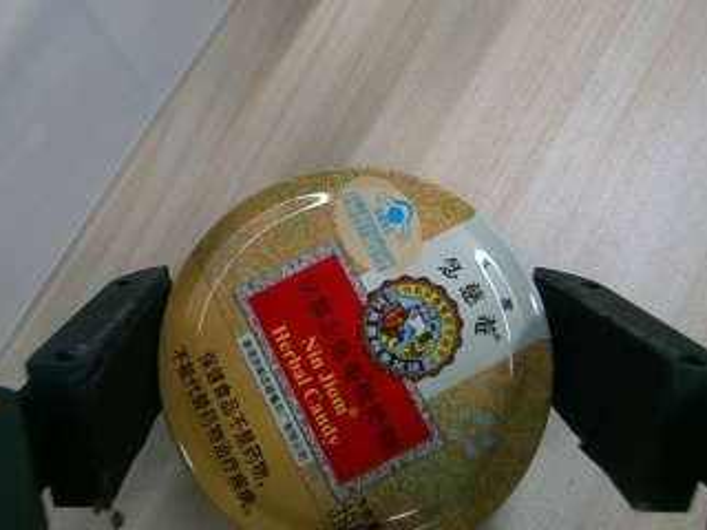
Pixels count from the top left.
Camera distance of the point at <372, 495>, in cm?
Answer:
8.3 centimeters
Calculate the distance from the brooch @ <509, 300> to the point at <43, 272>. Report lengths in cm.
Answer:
not in view
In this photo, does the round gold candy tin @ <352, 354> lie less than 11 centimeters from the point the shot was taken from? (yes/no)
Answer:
yes
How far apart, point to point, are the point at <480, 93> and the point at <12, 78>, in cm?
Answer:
11.7 centimeters
